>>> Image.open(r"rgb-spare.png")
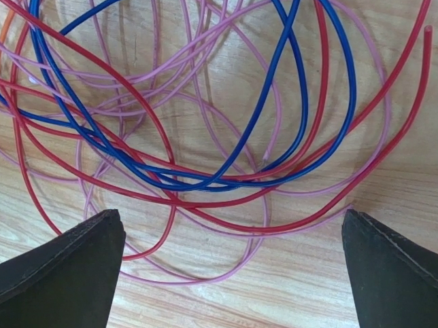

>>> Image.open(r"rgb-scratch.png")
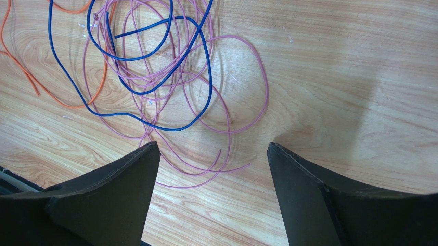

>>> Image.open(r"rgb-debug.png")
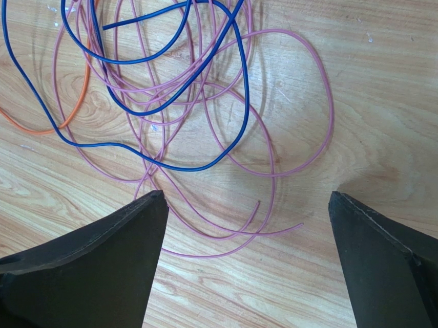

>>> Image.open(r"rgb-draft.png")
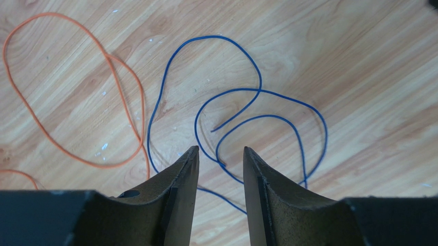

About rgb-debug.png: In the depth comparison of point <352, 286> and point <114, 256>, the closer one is point <114, 256>.
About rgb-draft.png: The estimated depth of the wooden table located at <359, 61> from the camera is one hundred seventy-seven millimetres.
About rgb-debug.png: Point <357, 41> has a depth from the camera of one hundred twenty-five millimetres.
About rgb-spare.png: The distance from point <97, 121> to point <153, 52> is thirty-eight millimetres.
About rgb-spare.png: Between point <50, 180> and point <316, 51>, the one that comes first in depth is point <316, 51>.
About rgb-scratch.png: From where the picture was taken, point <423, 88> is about one hundred twelve millimetres away.
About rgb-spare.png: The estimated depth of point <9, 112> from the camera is one hundred eighty millimetres.
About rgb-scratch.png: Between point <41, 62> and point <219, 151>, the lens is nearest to point <219, 151>.
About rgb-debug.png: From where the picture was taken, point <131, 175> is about two hundred two millimetres away.
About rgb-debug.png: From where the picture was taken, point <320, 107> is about one hundred thirty-nine millimetres away.
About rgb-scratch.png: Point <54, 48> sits two hundred five millimetres from the camera.
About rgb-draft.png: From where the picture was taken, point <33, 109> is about two hundred twenty-seven millimetres away.
